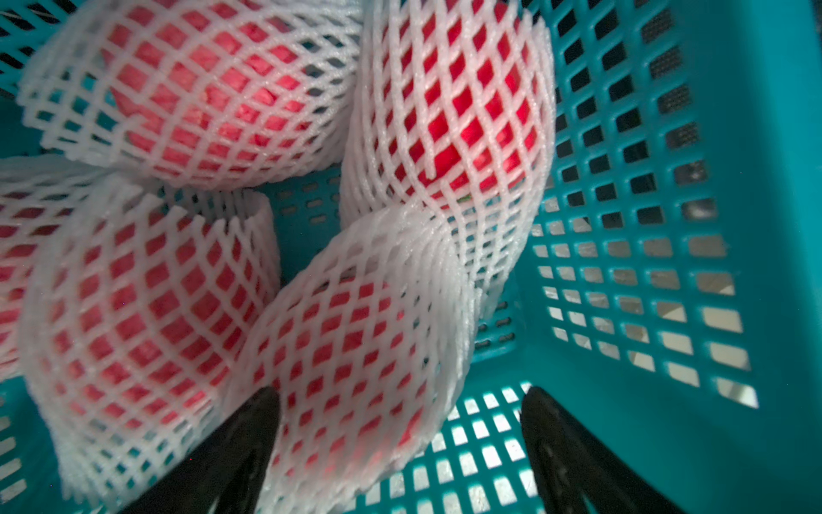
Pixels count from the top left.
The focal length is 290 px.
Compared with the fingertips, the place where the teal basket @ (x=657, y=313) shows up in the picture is higher.
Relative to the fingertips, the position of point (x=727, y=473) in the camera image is lower.
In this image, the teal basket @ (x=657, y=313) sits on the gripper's right.
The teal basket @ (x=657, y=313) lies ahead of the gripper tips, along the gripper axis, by 2 cm.
